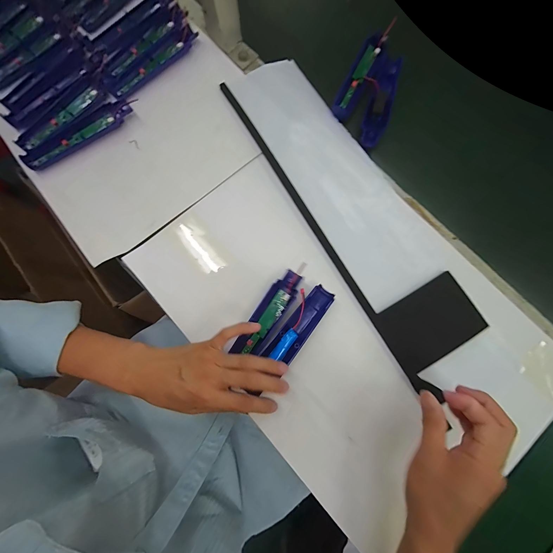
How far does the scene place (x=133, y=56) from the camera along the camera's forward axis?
44.1cm

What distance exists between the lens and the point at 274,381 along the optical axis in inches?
11.92

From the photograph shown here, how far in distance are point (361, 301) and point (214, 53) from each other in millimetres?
469

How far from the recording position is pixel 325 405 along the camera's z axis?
35.1 cm

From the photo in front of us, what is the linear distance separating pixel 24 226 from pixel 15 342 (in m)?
0.526

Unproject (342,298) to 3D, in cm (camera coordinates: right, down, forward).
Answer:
(8.9, 3.0, 36.0)

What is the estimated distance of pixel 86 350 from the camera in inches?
11.52

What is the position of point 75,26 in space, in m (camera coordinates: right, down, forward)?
(-0.343, -0.425, 0.449)

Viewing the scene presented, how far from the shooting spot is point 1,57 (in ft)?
1.413

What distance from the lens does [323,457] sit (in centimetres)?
33.7

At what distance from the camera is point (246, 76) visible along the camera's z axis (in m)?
0.448

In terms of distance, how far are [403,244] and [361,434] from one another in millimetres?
264

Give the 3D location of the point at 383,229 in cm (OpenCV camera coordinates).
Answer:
(15.6, -6.9, 38.4)

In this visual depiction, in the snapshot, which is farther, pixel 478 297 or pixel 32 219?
pixel 32 219

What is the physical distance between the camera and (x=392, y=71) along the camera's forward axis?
444 mm

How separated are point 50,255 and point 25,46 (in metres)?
0.419

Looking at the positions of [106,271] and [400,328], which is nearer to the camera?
[400,328]

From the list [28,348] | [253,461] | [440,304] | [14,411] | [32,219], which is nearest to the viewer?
[14,411]

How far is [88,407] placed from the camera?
331 mm

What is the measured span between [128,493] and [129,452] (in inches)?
1.41

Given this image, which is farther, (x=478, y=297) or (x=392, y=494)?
(x=478, y=297)

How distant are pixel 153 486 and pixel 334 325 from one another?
0.286 meters

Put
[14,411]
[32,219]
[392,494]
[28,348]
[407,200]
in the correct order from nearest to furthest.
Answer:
1. [14,411]
2. [28,348]
3. [392,494]
4. [407,200]
5. [32,219]
